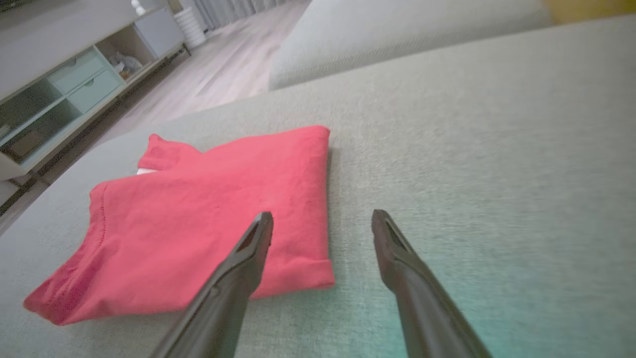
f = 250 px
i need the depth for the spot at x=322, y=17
Approximately 0.58 meters.

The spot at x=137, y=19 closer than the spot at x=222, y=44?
yep

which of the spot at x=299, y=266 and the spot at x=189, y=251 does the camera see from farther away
Farther: the spot at x=189, y=251

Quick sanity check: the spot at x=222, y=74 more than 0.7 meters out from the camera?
yep

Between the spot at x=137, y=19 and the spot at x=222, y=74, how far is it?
It comes to 1.07 meters.

